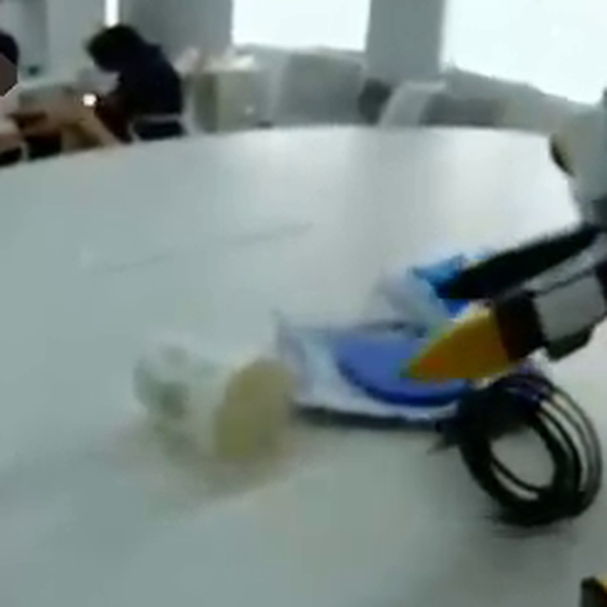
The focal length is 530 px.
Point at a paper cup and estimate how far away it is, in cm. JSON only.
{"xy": [220, 403], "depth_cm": 28.8}
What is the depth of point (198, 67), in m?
2.722
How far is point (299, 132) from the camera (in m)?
1.219
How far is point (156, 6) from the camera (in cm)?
460.7
